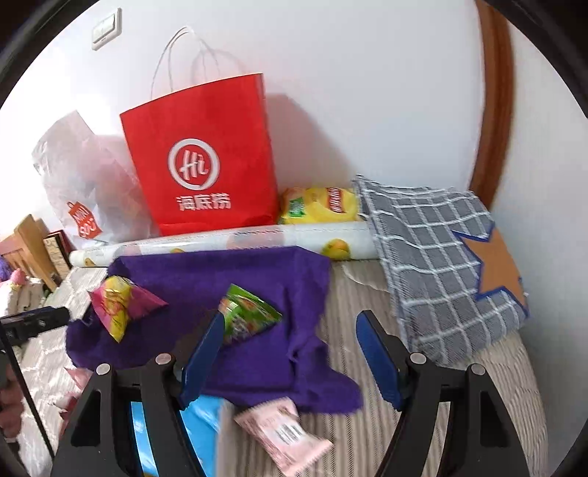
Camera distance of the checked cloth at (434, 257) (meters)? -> 0.275 m
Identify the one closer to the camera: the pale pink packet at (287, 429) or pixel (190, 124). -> The pale pink packet at (287, 429)
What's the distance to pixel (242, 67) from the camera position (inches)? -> 11.0 in
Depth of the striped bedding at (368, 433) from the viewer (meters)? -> 0.156 m
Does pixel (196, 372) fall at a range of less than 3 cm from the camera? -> Nope
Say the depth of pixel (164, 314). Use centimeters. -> 27.2 cm
